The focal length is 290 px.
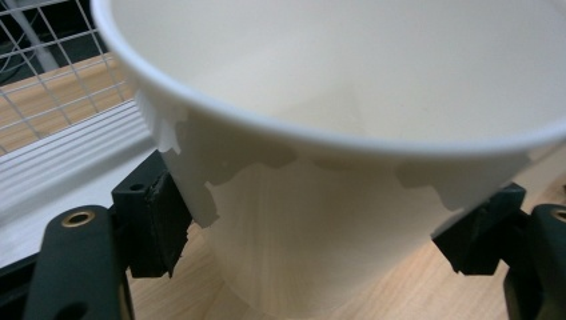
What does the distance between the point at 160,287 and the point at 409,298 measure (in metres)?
0.161

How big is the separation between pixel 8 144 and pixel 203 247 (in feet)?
0.706

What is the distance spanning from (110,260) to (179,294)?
14.7cm

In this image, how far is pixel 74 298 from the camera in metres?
0.048

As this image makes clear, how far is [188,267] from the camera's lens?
0.195 metres

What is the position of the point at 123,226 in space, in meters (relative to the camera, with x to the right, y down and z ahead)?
(-0.040, 0.016, 0.072)

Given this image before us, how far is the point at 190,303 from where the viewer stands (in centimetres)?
18.1

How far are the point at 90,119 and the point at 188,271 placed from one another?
176 millimetres

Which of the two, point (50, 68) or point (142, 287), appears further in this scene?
point (50, 68)

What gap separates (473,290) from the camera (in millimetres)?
191

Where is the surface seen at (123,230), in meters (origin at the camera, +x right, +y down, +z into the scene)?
(-0.039, 0.017, 0.071)

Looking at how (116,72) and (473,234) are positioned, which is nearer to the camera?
(473,234)

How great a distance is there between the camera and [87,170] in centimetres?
22.7

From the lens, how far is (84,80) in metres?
0.328

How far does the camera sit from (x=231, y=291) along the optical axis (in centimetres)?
18.6

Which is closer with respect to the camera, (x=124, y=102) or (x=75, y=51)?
(x=124, y=102)

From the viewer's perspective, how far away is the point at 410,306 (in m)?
0.184

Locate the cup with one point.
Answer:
(347, 166)
